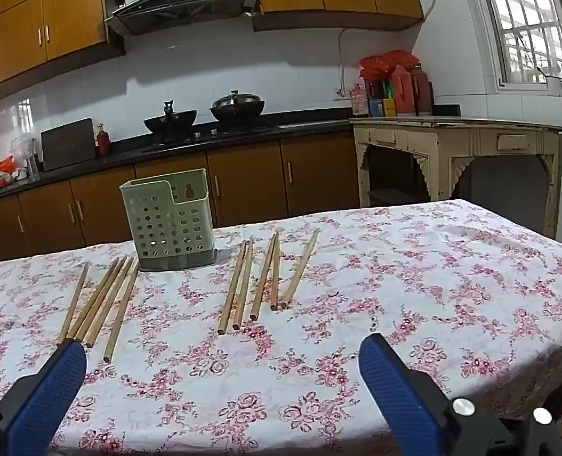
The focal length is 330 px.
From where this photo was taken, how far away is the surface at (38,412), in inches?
It's roughly 2.4 inches from the lens.
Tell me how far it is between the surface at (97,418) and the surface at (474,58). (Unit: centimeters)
I get 214.1 centimeters.
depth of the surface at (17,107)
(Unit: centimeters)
Close to 175.8 centimeters.
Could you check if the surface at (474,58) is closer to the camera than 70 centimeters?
No.
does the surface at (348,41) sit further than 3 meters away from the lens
No.
